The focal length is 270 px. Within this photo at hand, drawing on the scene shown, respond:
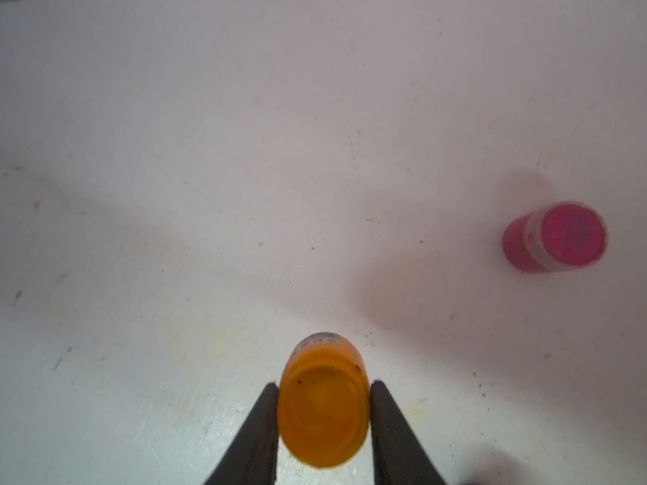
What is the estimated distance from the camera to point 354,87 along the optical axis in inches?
7.79

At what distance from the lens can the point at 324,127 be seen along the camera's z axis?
0.639 feet

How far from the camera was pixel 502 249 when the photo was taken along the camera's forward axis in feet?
0.558

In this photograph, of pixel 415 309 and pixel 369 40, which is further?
pixel 369 40

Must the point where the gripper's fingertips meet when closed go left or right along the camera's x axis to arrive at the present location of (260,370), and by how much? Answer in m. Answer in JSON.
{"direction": "left", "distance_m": 0.042}

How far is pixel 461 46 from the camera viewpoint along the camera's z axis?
0.195 m

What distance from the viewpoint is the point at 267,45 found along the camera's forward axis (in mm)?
210

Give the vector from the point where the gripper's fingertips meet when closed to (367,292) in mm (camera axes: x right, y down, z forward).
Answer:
(26, -21, 78)

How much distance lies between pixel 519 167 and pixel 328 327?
0.159 meters

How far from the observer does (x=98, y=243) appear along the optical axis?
19.7cm

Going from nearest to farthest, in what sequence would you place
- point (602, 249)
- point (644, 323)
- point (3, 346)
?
point (602, 249) < point (644, 323) < point (3, 346)

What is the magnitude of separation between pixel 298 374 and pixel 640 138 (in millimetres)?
252

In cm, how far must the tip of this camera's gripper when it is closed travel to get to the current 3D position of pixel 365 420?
1.4

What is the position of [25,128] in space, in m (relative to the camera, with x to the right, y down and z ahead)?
(-0.237, -0.085, 0.219)

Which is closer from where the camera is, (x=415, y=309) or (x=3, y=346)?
(x=415, y=309)

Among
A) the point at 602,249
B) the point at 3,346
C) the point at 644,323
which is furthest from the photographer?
the point at 3,346

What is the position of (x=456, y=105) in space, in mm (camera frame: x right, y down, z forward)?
(93, -89, 188)

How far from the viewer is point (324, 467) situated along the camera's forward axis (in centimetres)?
8.7

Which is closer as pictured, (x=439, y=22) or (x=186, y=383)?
(x=186, y=383)

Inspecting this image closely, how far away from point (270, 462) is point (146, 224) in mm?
176

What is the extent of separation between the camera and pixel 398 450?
0.211ft

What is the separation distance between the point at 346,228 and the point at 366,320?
0.188 feet

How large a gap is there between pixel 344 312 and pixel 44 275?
21.6 centimetres

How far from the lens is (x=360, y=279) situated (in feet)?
0.576

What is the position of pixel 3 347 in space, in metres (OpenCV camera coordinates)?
(-0.223, 0.069, 0.192)

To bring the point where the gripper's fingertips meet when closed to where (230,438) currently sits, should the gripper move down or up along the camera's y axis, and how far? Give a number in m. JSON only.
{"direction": "down", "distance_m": 0.062}

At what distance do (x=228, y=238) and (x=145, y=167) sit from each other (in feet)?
0.274
